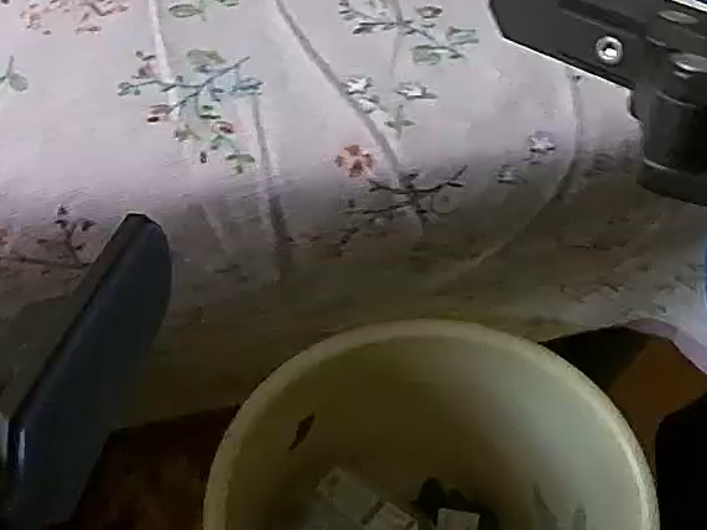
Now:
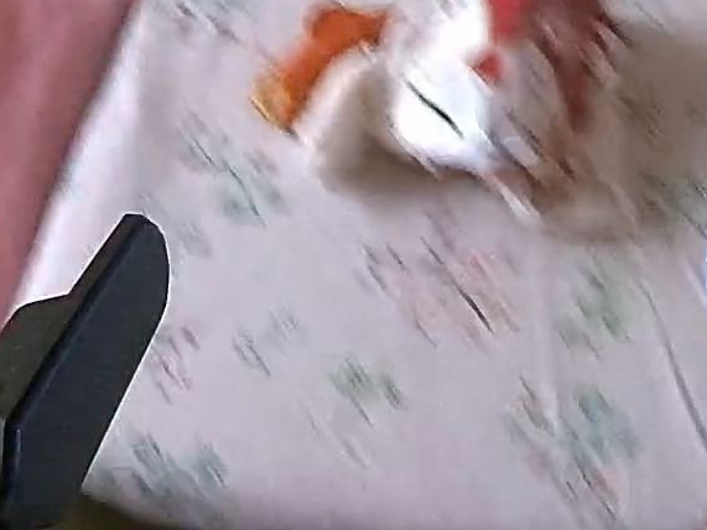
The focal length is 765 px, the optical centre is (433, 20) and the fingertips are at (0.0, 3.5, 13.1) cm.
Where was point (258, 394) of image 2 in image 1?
out of view
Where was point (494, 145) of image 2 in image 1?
out of view
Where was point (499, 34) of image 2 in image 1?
out of view
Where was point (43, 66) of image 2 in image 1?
out of view
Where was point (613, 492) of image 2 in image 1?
[234, 130]
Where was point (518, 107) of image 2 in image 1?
out of view
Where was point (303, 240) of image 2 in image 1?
out of view
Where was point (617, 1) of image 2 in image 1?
out of view
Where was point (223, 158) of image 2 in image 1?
out of view
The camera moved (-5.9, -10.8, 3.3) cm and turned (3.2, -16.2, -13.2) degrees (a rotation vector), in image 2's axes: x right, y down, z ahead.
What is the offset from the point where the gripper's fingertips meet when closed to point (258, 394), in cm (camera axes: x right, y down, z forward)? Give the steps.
Match in image 1: out of view, so can't triangulate
Estimated depth ≈ 21.2 cm
Right of the camera ≈ -5.4 cm
Down from the camera ≈ 11.6 cm
Offset = (right, down, depth) - fingertips = (-5.4, 11.6, 21.2) - (0.0, 3.5, 13.1) = (-5.4, 8.1, 8.1) cm
Would closing now pinch that exact spot? no
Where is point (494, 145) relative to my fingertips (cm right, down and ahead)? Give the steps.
Match in image 1: out of view, so can't triangulate
Estimated depth ≈ 24.2 cm
Right of the camera = (x - centre x) × depth / focal length = (494 - 433) × 24.2 / 765 = 1.9 cm
Down from the camera = (y - centre y) × depth / focal length = (145 - 20) × 24.2 / 765 = 4.0 cm
Offset = (right, down, depth) - fingertips = (1.9, 4.0, 24.2) - (0.0, 3.5, 13.1) = (1.9, 0.5, 11.1) cm
Would closing now pinch that exact spot? no
